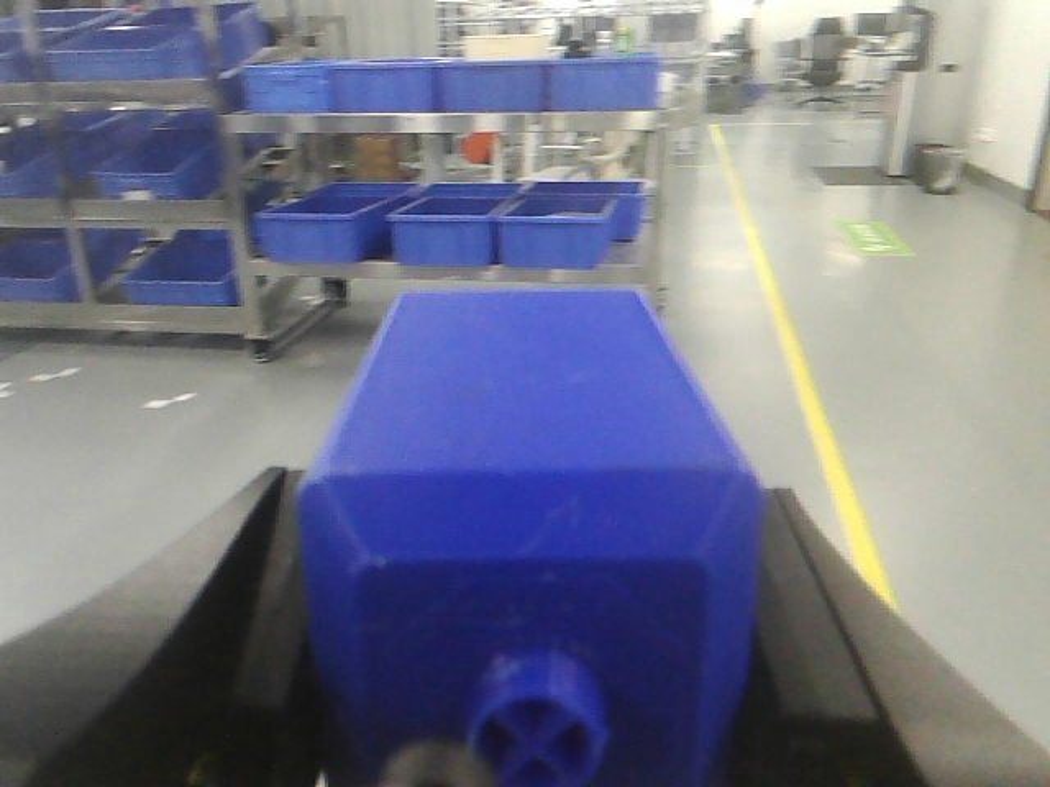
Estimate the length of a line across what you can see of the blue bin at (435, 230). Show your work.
True span ≈ 32.8 cm
Opposite edges: (392, 229), (494, 233)
Span in the image = √((494 - 392)² + (233 - 229)²) = 102 px
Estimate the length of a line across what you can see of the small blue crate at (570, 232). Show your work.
True span ≈ 34.9 cm
Opposite edges: (499, 232), (611, 232)
Span in the image = 611 - 499 = 112 px
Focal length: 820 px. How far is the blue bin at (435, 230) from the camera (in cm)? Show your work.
Depth = focal length · true span / span in the image = 820 · 32.8 / 102 = 263.7 cm
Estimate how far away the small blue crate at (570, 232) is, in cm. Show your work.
Depth = focal length · true span / span in the image = 820 · 34.9 / 112 = 255.5 cm
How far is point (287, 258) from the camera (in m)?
2.734
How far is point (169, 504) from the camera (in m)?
2.053
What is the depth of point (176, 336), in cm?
317.0
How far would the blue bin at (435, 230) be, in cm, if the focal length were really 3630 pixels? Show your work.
Depth = focal length · true span / span in the image = 3630 · 32.8 / 102 = 1167.3 cm
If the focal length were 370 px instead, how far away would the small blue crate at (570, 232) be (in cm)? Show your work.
Depth = focal length · true span / span in the image = 370 · 34.9 / 112 = 115.3 cm
